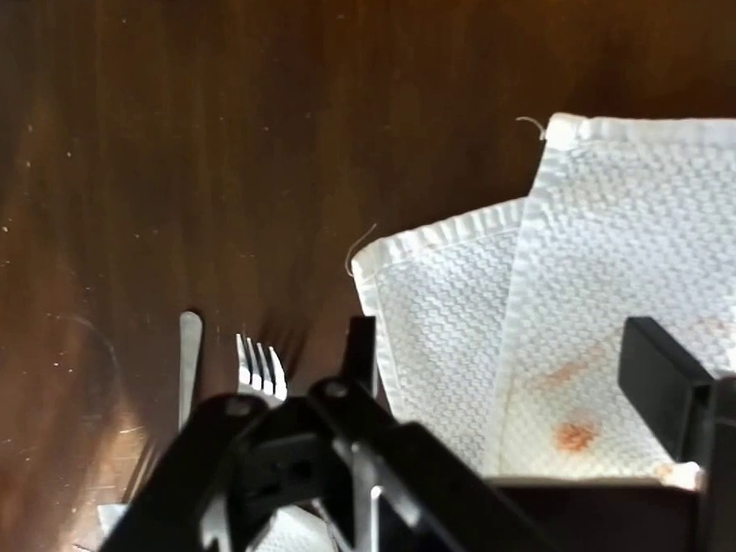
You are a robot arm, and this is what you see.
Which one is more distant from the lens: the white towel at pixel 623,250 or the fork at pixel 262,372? The fork
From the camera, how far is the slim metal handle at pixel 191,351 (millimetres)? About 326mm
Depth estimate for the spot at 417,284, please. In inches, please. About 10.3in
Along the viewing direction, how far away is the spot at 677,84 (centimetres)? About 21.3cm
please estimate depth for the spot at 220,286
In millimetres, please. About 308mm
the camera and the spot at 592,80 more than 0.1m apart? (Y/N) Y
